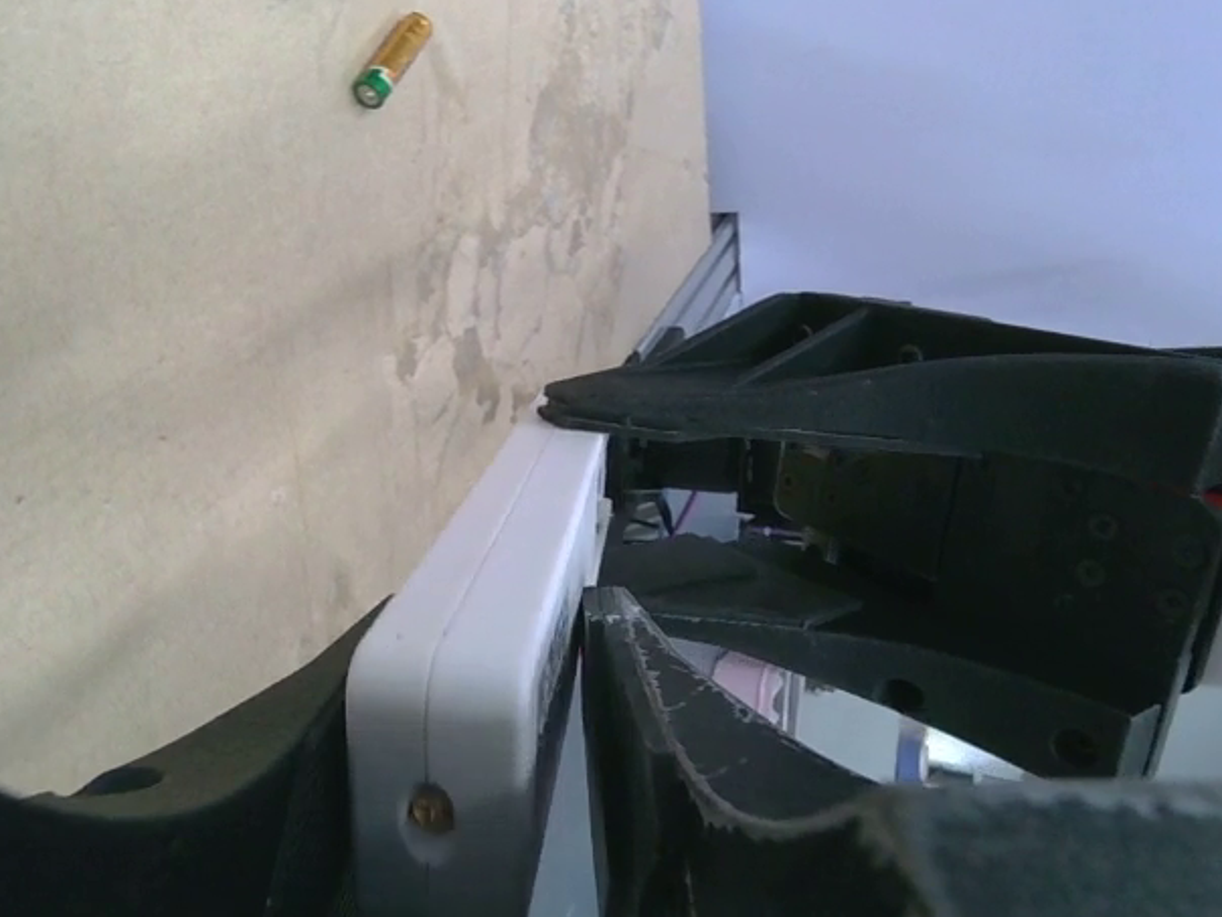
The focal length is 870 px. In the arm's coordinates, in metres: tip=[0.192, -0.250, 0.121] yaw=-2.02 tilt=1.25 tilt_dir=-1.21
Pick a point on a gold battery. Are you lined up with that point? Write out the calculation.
Gold battery: pixel (393, 59)
Where the gripper would land if lowered vertically: (57, 541)
Error right in the picture ~ 0.115 m
Error up in the picture ~ 0.143 m
Picture right, in the arm's axes = (cos(yaw), sin(yaw)) = (cos(-2.02), sin(-2.02)) = (-0.434, -0.901)
Picture up, in the arm's axes = (-sin(yaw), cos(yaw)) = (0.901, -0.434)
Move = error right * picture right + error up * picture up = 0.115 * (-0.434, -0.901) + 0.143 * (0.901, -0.434) = (0.079, -0.166) m
Goal = tip + move = (0.192, -0.250) + (0.079, -0.166) = (0.271, -0.416) m
Distance to move = sqrt(0.079**2 + (-0.166)**2) = 0.184 m
Lined up (within 0.02 m)? 0.184 >= 0.02, so no
